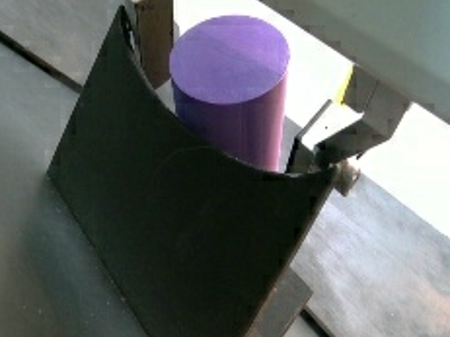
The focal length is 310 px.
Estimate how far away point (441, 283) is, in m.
0.321
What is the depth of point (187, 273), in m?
0.112
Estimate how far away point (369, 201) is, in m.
0.380
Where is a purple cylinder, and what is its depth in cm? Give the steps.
Location: (228, 74)
Endpoints: (173, 85), (284, 95)
Span in the image = √((284 − 173)² + (95 − 85)²) = 111 px
True span ≈ 4.3 cm
Depth = focal length × true span / span in the image = 310 × 4.3 / 111 = 12.0 cm
